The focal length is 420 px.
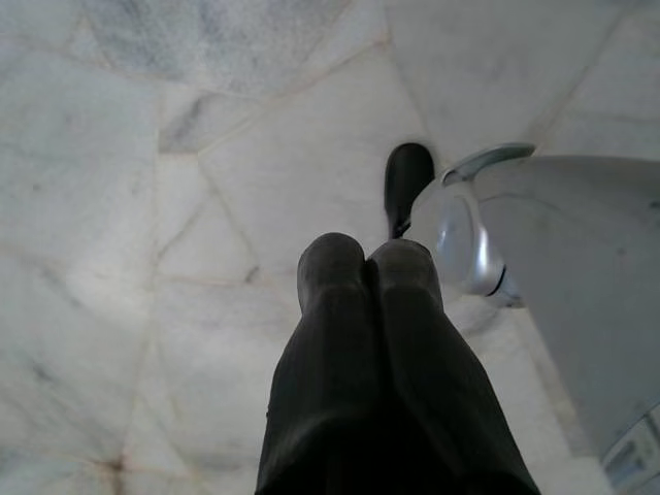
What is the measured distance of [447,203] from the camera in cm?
28.5

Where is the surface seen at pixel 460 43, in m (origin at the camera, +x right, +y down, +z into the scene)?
(0.168, -0.272, 0.554)

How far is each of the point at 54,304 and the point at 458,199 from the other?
0.70m

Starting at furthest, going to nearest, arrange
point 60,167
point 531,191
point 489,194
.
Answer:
point 60,167
point 489,194
point 531,191

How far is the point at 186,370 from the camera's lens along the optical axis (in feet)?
2.33

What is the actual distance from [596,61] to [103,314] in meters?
0.83

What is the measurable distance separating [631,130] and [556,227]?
0.54 m

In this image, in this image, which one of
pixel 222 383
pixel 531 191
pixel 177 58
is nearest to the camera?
pixel 531 191

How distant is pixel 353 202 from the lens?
0.61 m

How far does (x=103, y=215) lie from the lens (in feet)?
2.10

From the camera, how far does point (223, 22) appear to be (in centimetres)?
55.7

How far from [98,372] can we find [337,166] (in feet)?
1.79

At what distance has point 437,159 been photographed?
592mm

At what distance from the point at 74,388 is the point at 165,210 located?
378mm

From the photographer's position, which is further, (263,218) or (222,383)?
(222,383)

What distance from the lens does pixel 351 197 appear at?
0.61m

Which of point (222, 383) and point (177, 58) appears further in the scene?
point (222, 383)

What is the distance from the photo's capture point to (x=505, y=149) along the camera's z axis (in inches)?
10.42

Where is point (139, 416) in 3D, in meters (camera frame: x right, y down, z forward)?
(-0.345, 0.298, 0.740)

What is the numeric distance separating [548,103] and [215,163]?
47.4 centimetres

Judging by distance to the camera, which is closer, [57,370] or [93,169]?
[93,169]

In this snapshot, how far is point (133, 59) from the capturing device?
0.57m

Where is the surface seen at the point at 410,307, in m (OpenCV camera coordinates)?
(0.013, 0.010, 0.069)
